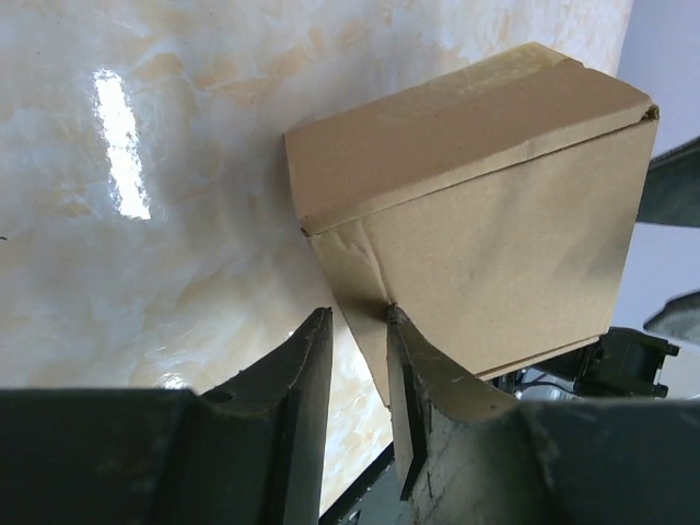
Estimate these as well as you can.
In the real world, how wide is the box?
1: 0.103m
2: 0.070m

1: 0.103m

